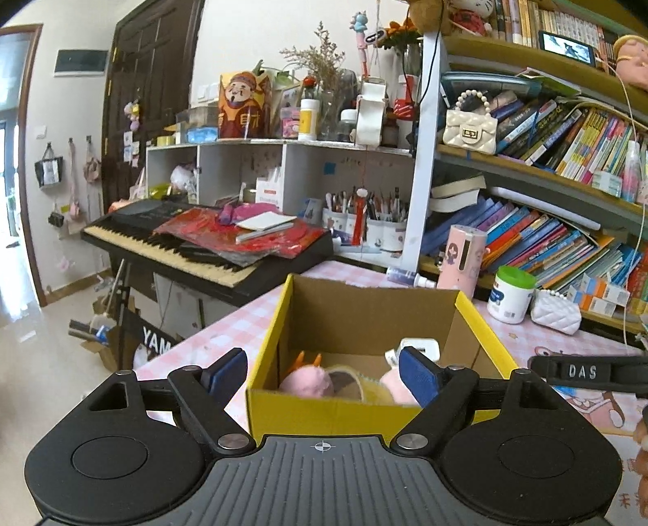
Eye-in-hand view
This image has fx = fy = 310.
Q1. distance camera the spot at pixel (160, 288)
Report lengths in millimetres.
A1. 1331 millimeters

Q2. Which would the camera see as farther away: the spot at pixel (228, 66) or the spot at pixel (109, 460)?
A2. The spot at pixel (228, 66)

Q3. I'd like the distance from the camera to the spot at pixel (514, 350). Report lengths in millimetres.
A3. 455 millimeters

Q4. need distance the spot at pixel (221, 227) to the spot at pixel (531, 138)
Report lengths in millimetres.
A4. 813 millimeters

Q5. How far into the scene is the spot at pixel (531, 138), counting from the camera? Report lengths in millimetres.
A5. 553 millimeters

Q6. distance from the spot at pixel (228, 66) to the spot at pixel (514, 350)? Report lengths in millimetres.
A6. 1461 millimeters

